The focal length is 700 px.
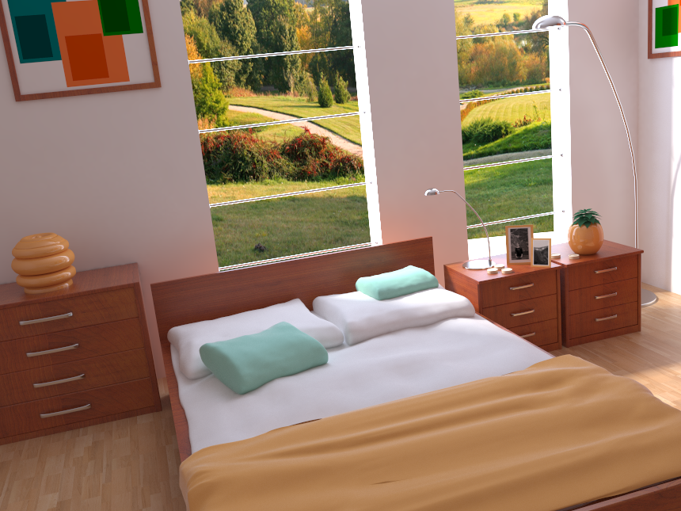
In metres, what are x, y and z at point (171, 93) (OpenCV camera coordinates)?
(-0.81, -0.77, 3.35)

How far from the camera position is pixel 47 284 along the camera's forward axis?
3.04 metres

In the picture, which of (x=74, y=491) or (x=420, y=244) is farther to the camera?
(x=420, y=244)

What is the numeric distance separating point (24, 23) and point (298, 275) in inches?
65.8

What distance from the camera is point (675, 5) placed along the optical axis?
3.74m

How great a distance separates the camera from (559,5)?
3944mm

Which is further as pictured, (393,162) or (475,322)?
(393,162)

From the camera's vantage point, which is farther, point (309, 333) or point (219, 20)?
point (219, 20)

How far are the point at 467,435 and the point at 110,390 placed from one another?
178 centimetres

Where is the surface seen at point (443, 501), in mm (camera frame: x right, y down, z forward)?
(259, 616, 1756)

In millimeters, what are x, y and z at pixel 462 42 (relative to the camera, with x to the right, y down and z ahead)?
(981, -1718, 5689)

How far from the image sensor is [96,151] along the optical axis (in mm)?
3305

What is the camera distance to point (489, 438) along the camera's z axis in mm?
2027

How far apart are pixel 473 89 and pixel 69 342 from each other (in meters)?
3.96

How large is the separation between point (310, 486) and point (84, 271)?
1.96 metres

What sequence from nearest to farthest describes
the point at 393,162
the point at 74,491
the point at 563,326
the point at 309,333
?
the point at 74,491, the point at 309,333, the point at 563,326, the point at 393,162

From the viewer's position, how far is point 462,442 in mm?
2017

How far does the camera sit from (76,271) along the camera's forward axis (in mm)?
3384

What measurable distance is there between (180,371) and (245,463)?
2.98ft

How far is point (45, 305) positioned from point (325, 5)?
11.6 feet

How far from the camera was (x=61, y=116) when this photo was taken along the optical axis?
10.6 feet

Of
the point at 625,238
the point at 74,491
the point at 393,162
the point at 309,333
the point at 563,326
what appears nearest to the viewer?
the point at 74,491

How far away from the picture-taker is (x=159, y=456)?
280cm
